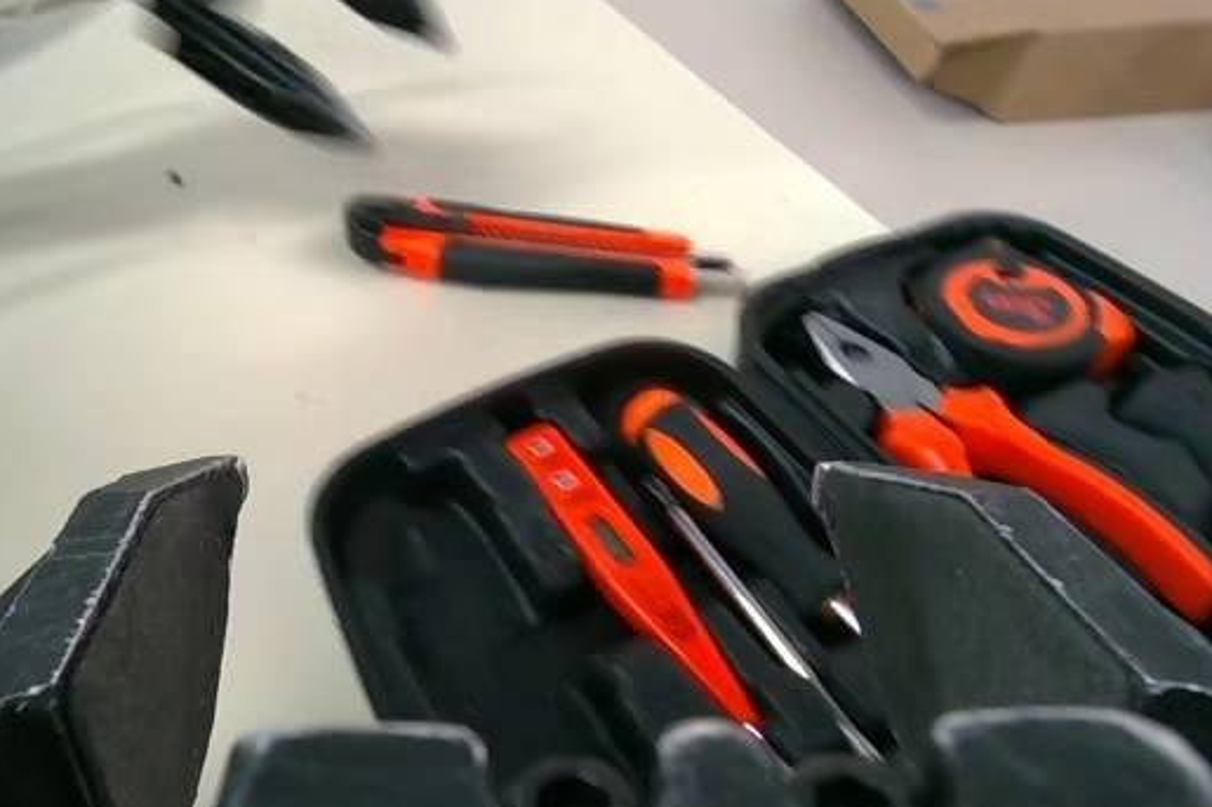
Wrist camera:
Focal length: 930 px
Prompt: For my lab report, what is the width of the slim orange tester screwdriver (inches)?
Response: 0.7 inches

